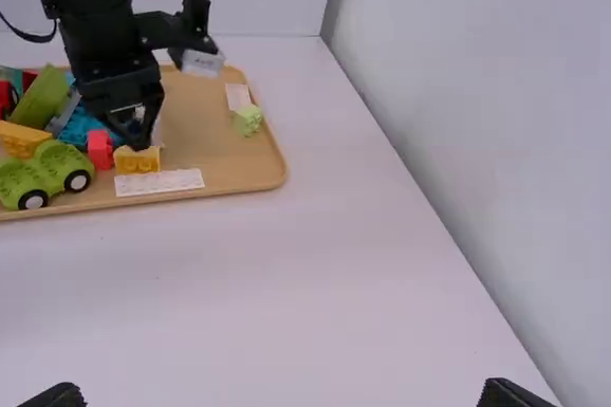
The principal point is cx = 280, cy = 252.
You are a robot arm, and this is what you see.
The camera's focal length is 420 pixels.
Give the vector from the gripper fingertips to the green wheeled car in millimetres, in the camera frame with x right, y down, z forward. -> [-254, -102, 312]
